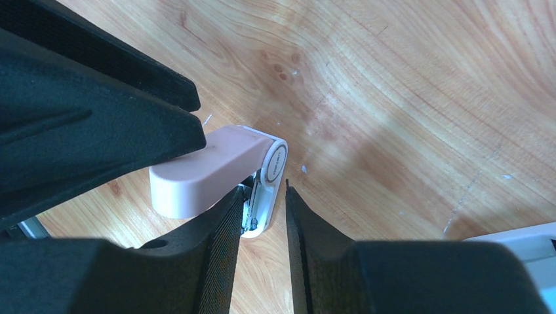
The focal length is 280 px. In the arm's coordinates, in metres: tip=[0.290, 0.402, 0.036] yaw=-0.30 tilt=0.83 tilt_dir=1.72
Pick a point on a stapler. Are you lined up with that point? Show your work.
Stapler: at (242, 157)
Where the gripper would land if lowered straight down: (265, 191)
Offset right in the picture ≈ 0.006 m (measured parallel to the ground, though from here the point appears left of the landing spot)
Offset up in the picture ≈ 0.023 m
Picture right, in the arm's axes = (cos(yaw), sin(yaw)) = (cos(-0.30), sin(-0.30)) = (0.955, -0.296)
Picture up, in the arm's axes = (-sin(yaw), cos(yaw)) = (0.296, 0.955)
Move = offset right × picture right + offset up × picture up = 0.006 × (0.955, -0.296) + 0.023 × (0.296, 0.955) = (0.013, 0.020) m
Goal = tip + move = (0.290, 0.402) + (0.013, 0.020) = (0.303, 0.422) m
Distance to move = √(0.013² + 0.020²) = 0.024 m
Lined up (within 0.02 m)? 0.024 ≥ 0.02, so no
